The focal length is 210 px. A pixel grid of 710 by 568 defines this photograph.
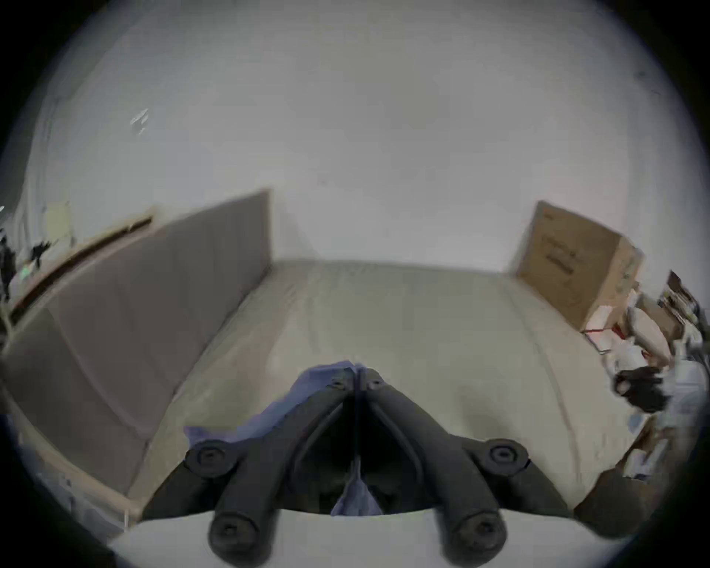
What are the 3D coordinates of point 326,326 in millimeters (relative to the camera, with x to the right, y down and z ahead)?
(-89, 129, 639)

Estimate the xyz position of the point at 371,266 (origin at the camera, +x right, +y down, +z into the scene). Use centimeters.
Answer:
(8.4, -9.2, 105.9)

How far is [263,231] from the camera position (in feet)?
3.00

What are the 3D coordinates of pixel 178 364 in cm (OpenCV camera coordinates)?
(-44.2, 19.7, 37.8)

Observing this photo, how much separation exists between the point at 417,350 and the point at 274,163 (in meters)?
1.00

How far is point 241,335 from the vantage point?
0.58m

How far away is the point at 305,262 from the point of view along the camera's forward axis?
42.71 inches

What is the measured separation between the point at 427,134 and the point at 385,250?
0.63 m

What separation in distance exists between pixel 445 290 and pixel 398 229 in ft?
1.26

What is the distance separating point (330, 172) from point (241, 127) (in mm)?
540

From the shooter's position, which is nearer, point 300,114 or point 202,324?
point 202,324

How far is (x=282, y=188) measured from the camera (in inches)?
36.29

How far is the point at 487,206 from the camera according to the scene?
94.3 cm

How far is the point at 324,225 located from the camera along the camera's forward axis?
3.337ft

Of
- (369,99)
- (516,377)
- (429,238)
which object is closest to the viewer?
(516,377)

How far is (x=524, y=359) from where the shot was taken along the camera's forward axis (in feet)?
1.61

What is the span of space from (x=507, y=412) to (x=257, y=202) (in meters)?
1.15

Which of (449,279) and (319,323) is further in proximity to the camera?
(449,279)

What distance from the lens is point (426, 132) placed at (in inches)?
30.85

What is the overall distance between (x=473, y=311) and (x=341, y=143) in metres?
0.92

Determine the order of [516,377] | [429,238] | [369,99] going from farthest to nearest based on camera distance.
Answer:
[429,238]
[369,99]
[516,377]

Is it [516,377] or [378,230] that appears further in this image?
[378,230]

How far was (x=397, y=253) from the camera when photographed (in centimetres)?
108.5
